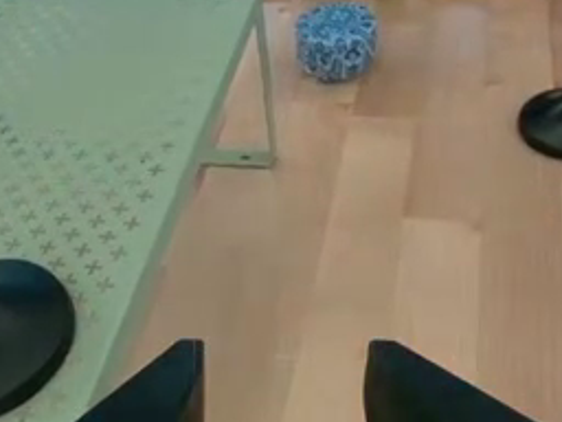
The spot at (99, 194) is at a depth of 30.3 centimetres.
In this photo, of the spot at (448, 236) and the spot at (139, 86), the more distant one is the spot at (448, 236).
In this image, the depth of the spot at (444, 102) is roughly 54.8 centimetres.
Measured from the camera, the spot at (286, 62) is 60.8 centimetres away.
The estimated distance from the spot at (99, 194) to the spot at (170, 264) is 16.0 centimetres.
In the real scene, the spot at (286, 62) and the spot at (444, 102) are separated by 13.9 centimetres, point to point.
